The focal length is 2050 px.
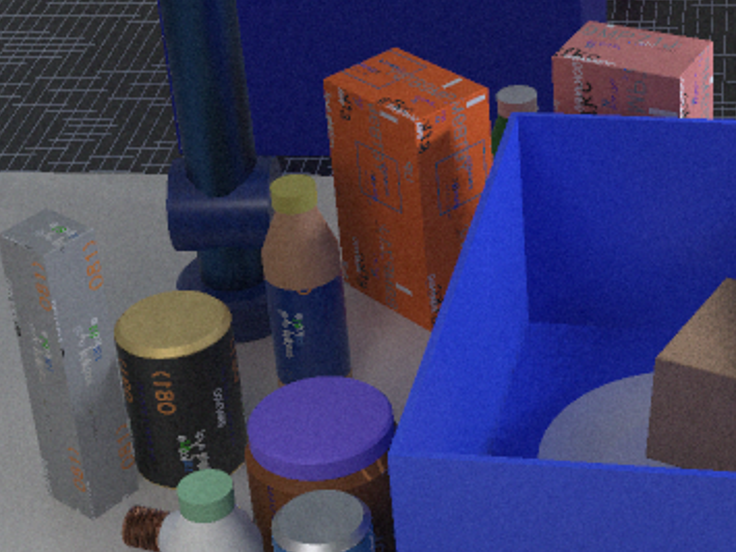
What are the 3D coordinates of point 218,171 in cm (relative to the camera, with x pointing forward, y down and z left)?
(141.7, -7.2, 10.2)

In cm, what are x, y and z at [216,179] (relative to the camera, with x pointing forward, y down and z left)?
(142.0, -6.7, 10.4)

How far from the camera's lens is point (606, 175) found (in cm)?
138.2

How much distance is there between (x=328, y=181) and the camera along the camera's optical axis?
65.52 inches

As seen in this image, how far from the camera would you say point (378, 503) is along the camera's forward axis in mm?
1162

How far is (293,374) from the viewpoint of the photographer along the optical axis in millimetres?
1391

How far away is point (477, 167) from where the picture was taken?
143.2 cm

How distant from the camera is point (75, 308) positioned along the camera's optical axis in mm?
1248

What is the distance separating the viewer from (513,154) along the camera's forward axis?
4.473 feet

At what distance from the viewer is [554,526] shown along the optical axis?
106.9cm

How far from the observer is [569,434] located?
4.348 ft

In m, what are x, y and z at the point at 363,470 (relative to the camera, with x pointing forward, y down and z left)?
(1.151, 0.108, 0.002)
